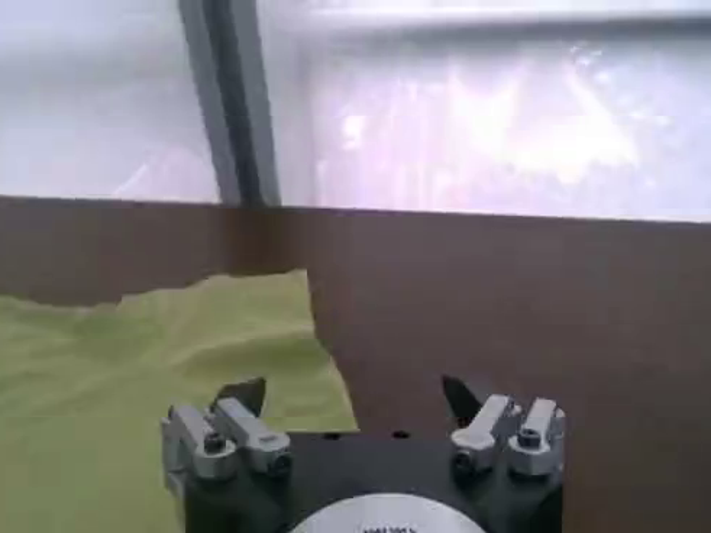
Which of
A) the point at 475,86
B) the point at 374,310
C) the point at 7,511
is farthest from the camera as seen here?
the point at 475,86

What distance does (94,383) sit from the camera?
34.6 cm

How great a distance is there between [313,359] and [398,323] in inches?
2.95

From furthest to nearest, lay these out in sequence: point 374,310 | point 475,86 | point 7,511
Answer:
point 475,86 → point 374,310 → point 7,511

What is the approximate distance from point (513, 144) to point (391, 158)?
14.1 cm

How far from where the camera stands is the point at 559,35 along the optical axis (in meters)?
0.484

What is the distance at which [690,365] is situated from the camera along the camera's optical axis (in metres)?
0.324

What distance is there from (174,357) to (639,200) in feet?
1.819

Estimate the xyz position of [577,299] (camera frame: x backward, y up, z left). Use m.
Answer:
(-0.383, -0.026, -0.176)

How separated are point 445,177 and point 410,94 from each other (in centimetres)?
11.2

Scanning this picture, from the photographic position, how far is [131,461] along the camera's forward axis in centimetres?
29.3

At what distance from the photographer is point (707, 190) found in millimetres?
571

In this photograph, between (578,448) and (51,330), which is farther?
(51,330)

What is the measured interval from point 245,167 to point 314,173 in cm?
8.9

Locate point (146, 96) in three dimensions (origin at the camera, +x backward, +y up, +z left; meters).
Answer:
(-0.546, 0.201, 0.247)

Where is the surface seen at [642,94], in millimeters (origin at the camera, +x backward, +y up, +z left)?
(-515, 182, -305)

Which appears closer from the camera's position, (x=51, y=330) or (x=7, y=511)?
(x=7, y=511)

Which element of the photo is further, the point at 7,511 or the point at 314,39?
the point at 314,39

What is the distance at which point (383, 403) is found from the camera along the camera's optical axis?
0.319 m

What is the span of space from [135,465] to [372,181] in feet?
1.364

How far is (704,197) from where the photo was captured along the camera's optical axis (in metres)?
0.575

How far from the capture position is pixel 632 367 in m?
0.326

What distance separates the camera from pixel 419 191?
0.600m
